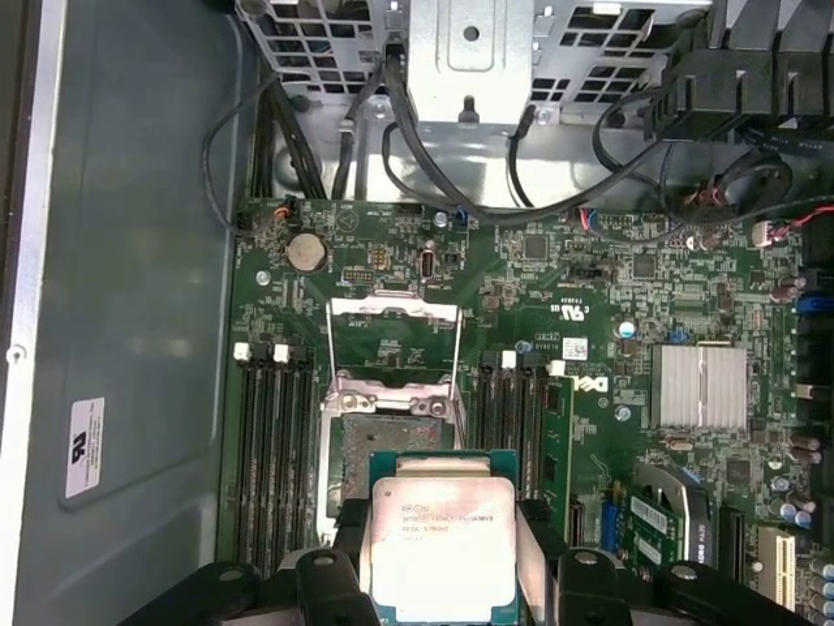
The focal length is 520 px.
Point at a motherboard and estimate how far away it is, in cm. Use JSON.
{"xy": [395, 326], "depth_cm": 27.7}
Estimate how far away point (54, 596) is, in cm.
15.6
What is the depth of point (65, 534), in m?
0.160
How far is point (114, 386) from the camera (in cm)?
18.1
